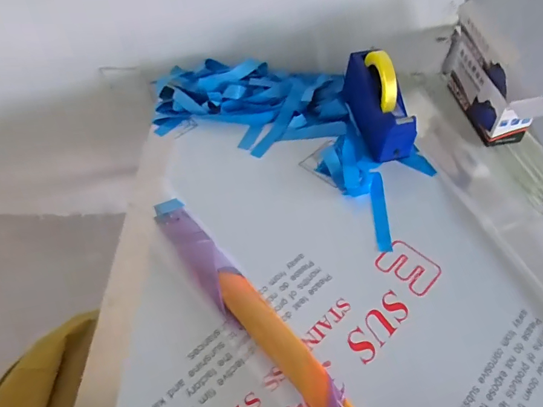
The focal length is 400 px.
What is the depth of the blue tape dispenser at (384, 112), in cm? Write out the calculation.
Opposite edges: (356, 52), (400, 159)
Actual size ≈ 21.3 cm
Size in the image = √((400 - 356)² + (159 - 52)²) = 116 px
Distance = focal length · actual size / size in the image = 400 · 21.3 / 116 = 73.4 cm
